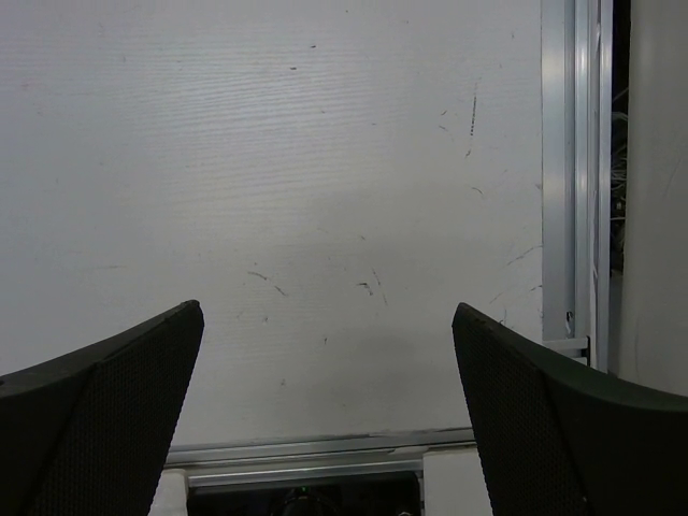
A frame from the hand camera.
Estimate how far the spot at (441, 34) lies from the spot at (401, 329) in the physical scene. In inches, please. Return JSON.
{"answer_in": 9.1}
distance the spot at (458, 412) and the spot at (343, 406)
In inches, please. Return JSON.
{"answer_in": 3.9}
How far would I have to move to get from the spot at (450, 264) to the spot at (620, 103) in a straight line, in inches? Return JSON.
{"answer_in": 8.0}
